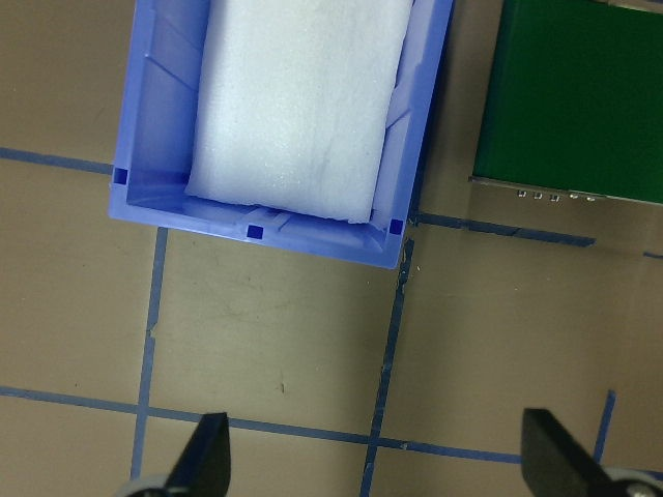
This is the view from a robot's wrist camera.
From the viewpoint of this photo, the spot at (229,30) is 412 mm away.
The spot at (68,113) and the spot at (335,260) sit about 286 mm from each other.
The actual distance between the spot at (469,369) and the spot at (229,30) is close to 394 mm.
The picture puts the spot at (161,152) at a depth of 371 mm.
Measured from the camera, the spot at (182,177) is 431 mm away.
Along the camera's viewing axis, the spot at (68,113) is 448 mm out.
